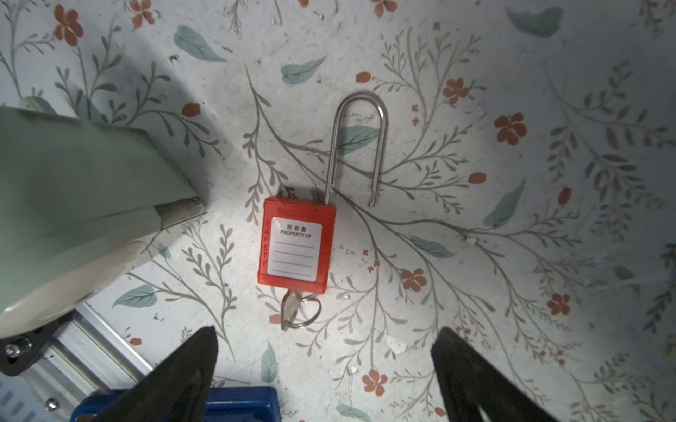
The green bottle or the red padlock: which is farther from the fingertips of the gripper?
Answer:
The green bottle.
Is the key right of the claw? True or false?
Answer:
False.
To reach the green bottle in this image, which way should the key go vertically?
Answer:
Up.
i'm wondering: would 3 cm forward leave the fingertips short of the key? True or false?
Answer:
True.
